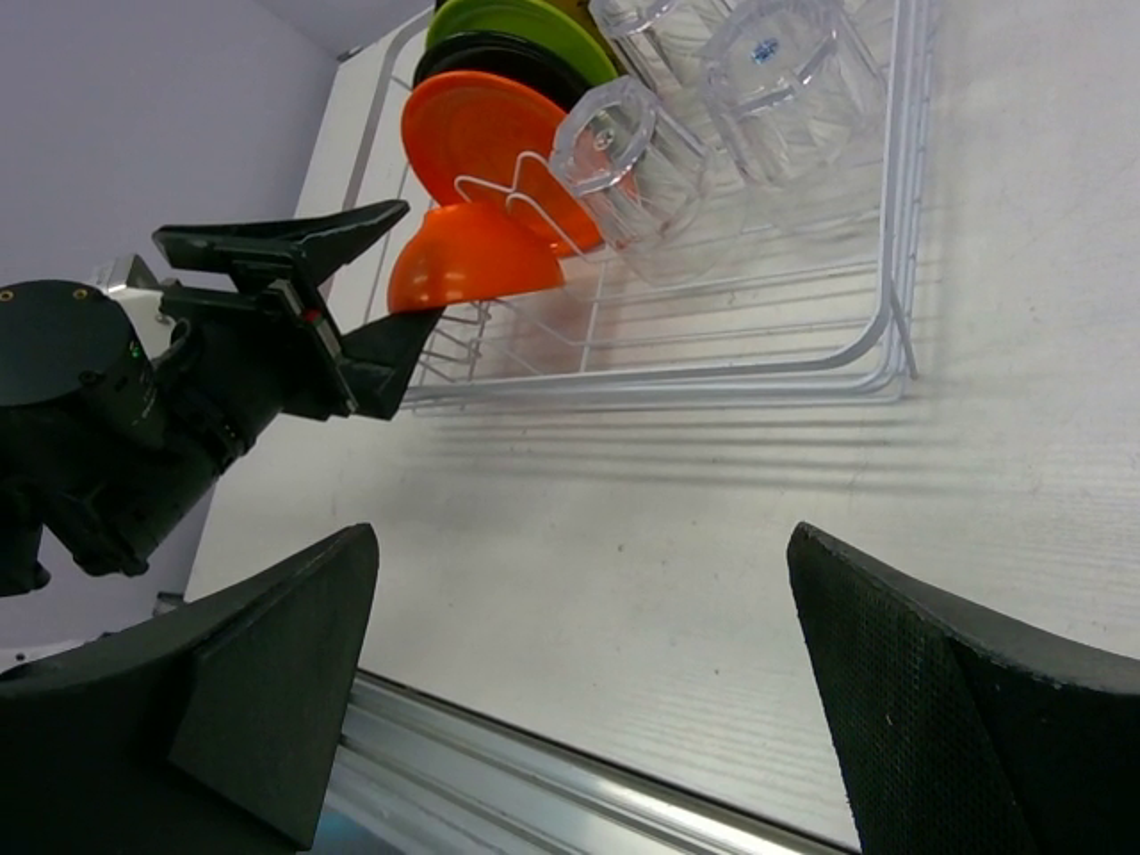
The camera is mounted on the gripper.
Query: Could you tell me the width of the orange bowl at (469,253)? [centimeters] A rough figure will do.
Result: Around 9 cm
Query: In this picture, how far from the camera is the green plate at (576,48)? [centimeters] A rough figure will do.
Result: Around 40 cm
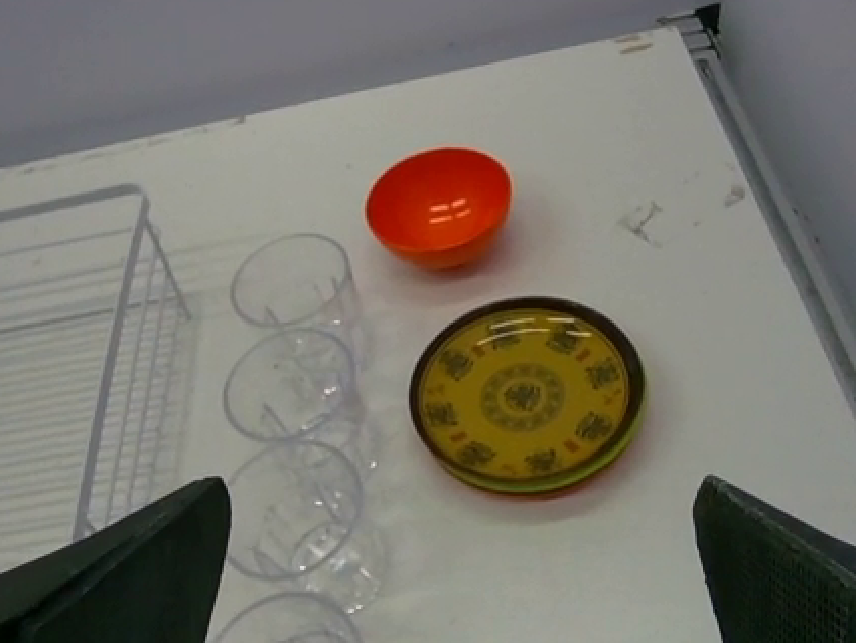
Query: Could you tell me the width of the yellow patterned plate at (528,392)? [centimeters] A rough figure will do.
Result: Around 15 cm
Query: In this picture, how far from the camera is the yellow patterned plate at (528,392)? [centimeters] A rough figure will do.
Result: Around 52 cm
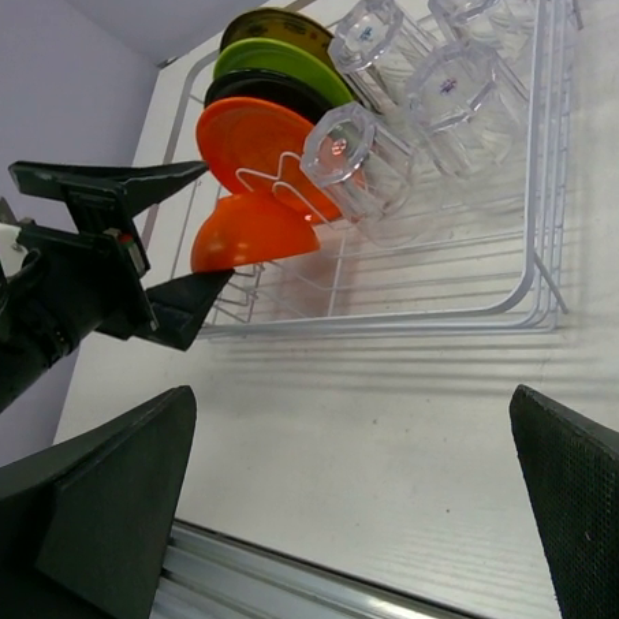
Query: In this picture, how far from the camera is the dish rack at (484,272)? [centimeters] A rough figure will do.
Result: Around 40 cm
